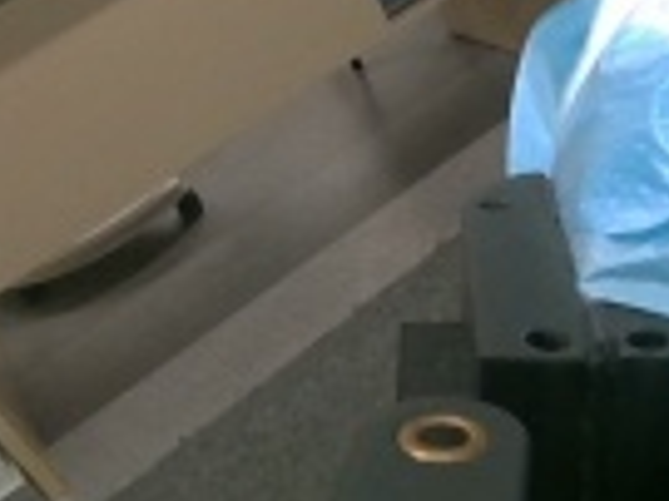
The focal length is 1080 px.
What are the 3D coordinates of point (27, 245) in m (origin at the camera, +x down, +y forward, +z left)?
(-0.008, 1.487, 0.406)

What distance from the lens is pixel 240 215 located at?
203.1 centimetres

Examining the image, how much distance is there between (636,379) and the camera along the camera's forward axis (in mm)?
79

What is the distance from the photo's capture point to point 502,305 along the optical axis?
8.8 cm

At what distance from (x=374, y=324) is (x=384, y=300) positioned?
0.180ft

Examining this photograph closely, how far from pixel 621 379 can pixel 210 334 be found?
1711 mm

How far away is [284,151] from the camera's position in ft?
7.101

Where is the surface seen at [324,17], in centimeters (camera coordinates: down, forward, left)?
(-33.9, 155.8, 1.0)

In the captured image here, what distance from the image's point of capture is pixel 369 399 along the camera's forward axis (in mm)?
1483

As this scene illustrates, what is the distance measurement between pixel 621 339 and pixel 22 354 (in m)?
1.976

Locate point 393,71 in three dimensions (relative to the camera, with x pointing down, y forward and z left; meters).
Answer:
(-0.376, 2.248, -0.130)

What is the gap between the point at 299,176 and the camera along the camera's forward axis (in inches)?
81.38

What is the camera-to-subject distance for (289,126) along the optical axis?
224.4 cm

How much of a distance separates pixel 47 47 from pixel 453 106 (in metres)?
0.867

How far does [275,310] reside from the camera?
1745 millimetres

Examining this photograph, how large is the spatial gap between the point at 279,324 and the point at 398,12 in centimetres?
51.7

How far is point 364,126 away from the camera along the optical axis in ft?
6.946
